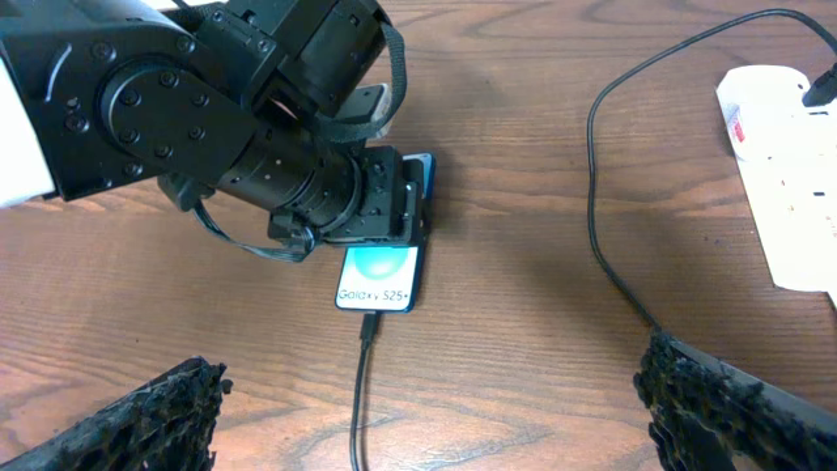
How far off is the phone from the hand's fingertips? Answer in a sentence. Distance is 26.7 cm.
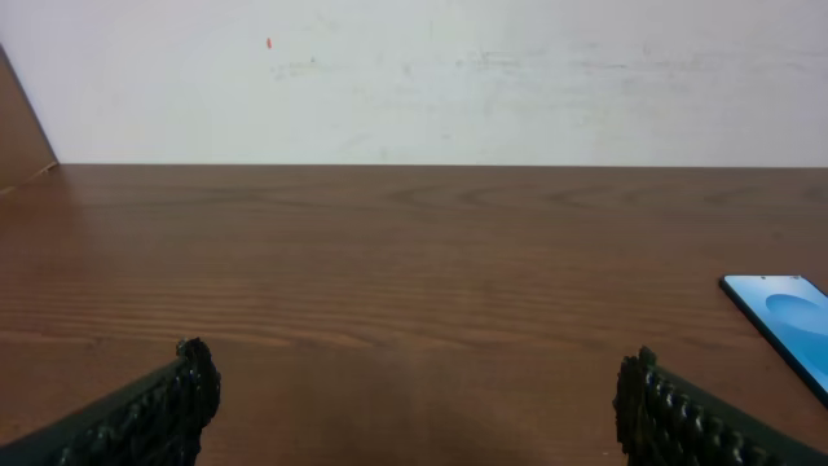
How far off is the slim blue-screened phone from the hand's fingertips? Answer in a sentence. Distance is 39.8 cm.
